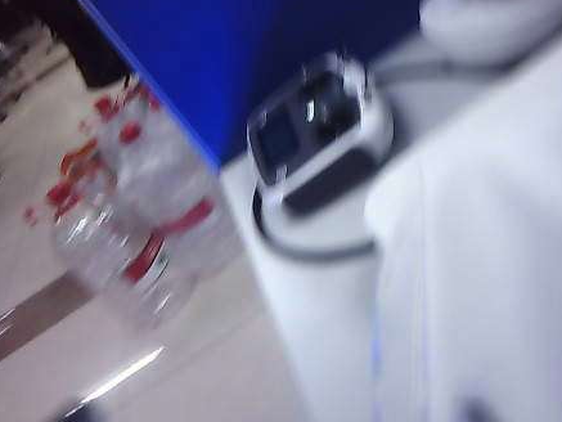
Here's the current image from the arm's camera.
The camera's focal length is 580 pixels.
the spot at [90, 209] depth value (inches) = 67.0
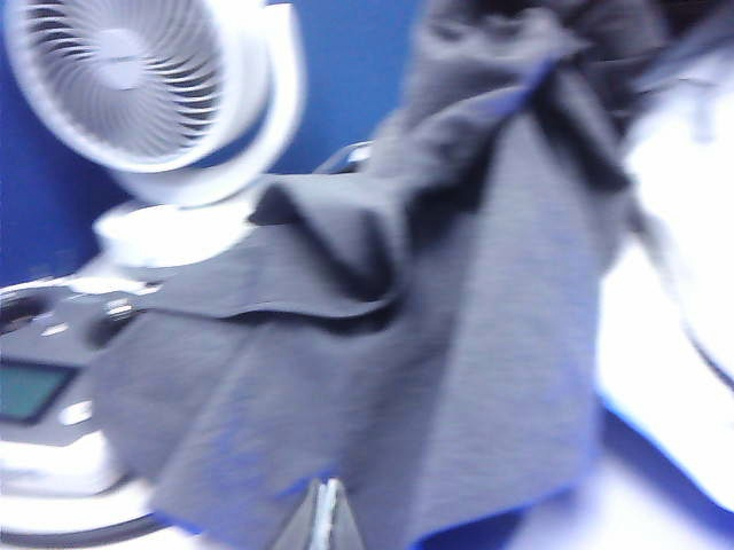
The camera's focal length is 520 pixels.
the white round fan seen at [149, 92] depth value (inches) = 18.3
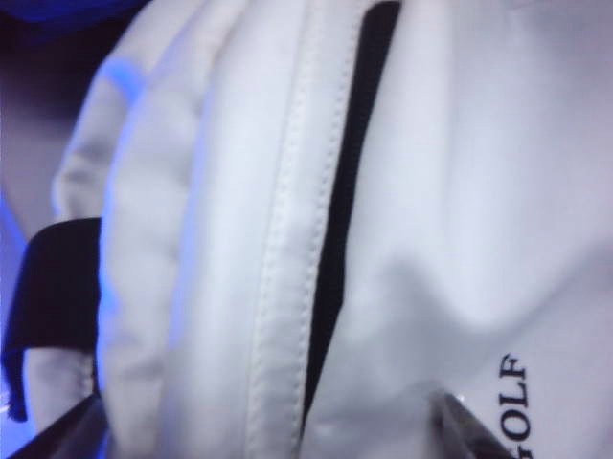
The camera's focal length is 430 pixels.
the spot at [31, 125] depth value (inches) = 7.3
